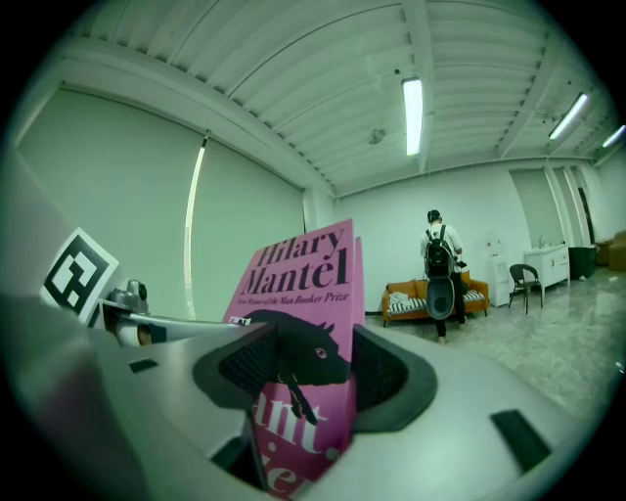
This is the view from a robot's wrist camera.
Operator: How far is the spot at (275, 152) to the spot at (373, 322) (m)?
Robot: 3.245 metres
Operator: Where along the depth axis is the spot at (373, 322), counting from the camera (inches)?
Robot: 100.3 inches
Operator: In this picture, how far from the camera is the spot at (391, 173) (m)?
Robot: 2.662 metres
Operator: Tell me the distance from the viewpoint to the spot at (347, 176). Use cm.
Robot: 287.2 centimetres
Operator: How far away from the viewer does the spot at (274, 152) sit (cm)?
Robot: 170.8 centimetres
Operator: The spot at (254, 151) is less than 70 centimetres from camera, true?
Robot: nope
